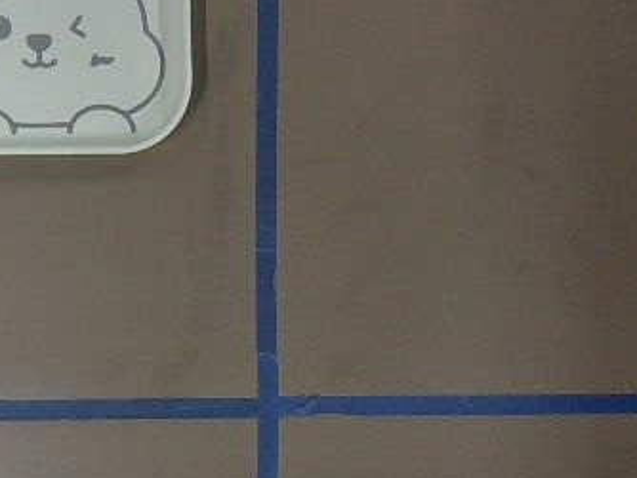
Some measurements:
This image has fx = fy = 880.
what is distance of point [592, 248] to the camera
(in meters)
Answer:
About 0.448 m from the camera.
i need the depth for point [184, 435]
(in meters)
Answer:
Around 0.422 m.
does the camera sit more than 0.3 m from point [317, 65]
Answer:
yes
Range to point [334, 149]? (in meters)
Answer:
Depth: 0.429 m.
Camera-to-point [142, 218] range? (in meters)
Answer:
Around 0.417 m.
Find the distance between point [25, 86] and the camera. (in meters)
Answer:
Depth: 0.407 m.
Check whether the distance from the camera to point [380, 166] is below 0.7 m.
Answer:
yes
